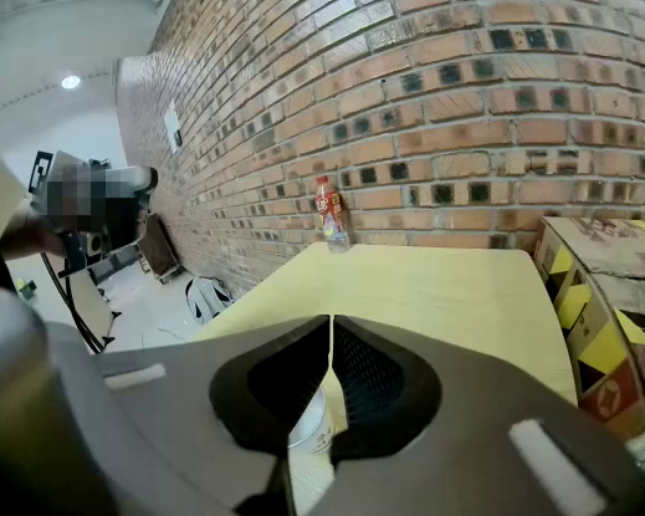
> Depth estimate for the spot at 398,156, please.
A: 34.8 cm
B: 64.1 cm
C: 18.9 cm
A
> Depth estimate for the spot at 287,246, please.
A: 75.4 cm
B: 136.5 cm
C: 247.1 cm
A
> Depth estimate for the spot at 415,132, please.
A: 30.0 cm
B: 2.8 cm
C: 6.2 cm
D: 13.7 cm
A
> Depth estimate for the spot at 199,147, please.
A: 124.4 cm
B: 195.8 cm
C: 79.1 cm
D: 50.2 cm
C
